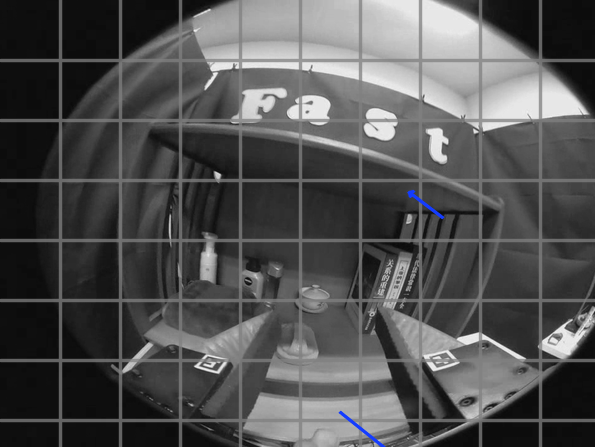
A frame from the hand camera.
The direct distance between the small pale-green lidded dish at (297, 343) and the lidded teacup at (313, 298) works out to 200 millimeters.
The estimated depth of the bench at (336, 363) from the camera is 281 millimeters.
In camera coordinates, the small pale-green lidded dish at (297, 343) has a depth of 292 millimeters.
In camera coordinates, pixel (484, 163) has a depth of 921 millimeters.
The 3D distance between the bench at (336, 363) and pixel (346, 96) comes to 1490 millimeters.
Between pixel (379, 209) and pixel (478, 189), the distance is 1139 millimeters.
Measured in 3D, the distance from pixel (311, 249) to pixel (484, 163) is 1520 millimeters.
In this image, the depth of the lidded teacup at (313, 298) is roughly 486 millimeters.
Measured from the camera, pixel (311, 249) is 567 millimeters away.
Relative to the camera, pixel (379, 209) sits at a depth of 557 millimeters.
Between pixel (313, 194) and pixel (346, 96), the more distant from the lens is pixel (346, 96).
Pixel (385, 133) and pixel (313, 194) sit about 858 millimeters from each other.
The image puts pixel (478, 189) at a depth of 965 millimeters.
